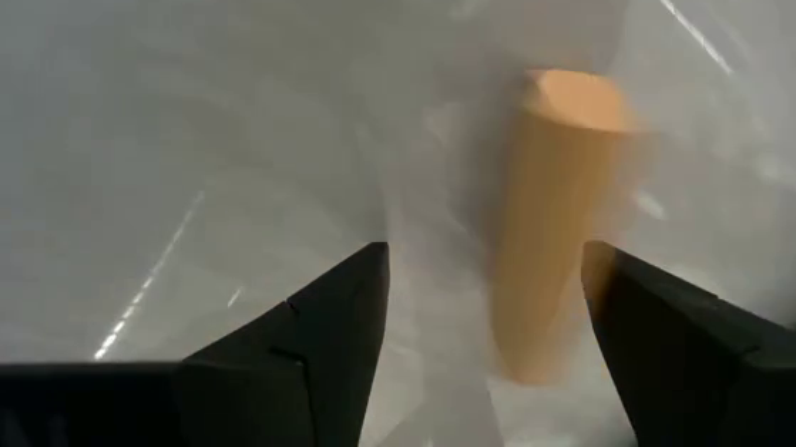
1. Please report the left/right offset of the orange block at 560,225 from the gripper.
right by 1.5 cm
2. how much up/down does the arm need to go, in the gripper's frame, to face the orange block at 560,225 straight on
up by 0.8 cm
